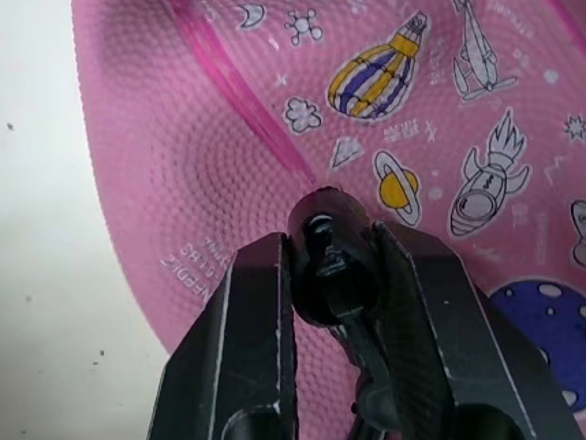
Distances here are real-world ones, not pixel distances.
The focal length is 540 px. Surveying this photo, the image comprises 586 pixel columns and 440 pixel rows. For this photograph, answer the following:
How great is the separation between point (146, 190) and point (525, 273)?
0.258 feet

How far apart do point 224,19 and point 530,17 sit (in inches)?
2.39

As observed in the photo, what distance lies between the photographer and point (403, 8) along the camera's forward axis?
0.369ft

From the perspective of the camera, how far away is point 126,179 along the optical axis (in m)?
0.11

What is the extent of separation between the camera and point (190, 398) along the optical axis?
0.06m

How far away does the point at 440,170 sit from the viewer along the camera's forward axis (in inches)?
4.51

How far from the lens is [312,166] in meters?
0.12

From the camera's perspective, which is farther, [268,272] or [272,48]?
[272,48]

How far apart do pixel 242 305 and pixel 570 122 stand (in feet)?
0.23

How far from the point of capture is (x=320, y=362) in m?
0.11

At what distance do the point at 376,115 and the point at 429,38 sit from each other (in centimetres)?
1.9

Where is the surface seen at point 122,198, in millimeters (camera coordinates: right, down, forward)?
(-36, -5, 113)

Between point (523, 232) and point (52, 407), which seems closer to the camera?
point (523, 232)

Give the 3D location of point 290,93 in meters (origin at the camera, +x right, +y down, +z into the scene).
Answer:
(-0.001, -0.027, 0.114)

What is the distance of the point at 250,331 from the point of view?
2.71 inches

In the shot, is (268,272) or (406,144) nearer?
(268,272)

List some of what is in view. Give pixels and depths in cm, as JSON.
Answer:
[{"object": "black fitting", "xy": [323, 254], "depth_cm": 9.2}]

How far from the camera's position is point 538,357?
0.217ft
